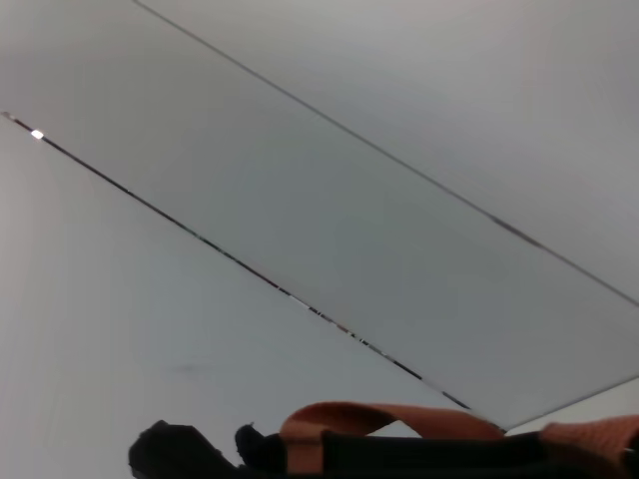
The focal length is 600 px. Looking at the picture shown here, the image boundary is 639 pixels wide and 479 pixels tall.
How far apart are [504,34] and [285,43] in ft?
0.595

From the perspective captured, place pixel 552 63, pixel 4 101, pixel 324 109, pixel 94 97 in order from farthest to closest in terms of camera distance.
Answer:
pixel 4 101, pixel 94 97, pixel 324 109, pixel 552 63

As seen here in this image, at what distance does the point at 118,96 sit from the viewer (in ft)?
2.300

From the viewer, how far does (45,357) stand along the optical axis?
781mm

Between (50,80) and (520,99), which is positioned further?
(50,80)

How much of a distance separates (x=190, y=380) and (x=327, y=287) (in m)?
0.219

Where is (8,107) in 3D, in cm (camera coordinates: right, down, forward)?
(-45.1, -19.0, 86.6)

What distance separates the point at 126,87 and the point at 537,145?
0.446 meters

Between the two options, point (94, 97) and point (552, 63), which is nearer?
point (552, 63)

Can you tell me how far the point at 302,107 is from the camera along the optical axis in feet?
1.865

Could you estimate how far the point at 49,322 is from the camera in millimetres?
797

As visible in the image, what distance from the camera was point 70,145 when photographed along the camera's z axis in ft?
2.810

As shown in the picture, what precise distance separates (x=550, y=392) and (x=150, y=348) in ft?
1.708

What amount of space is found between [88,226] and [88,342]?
6.47 inches

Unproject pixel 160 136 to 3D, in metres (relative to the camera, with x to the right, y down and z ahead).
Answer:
(-0.198, -0.125, 0.724)

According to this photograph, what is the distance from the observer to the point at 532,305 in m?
0.665

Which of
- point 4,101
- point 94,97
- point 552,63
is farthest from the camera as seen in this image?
point 4,101

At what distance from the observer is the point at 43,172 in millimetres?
868

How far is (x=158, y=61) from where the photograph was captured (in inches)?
24.01

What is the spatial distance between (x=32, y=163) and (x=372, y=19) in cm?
62.4

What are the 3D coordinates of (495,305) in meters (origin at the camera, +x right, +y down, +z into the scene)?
(0.194, 0.075, 0.696)

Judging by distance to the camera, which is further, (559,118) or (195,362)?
(195,362)

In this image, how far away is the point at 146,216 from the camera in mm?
870
